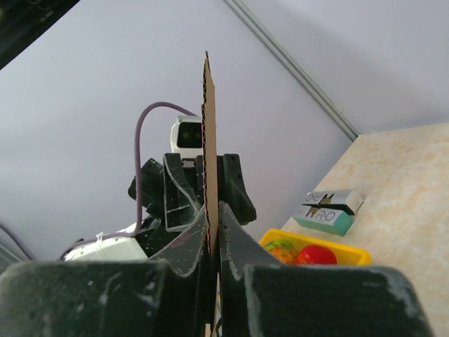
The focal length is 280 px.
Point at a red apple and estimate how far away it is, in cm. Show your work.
Position in the image: (313, 254)
Endpoints: (298, 253), (334, 254)
Size in pixels = sqrt((334 - 298)**2 + (254 - 253)**2) = 36 px
Real size ~ 7.0 cm
Distance = focal length * real size / size in pixels = 280 * 7.0 / 36 = 54.4 cm
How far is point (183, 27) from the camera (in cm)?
86.6
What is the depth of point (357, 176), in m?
0.779
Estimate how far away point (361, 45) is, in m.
0.683
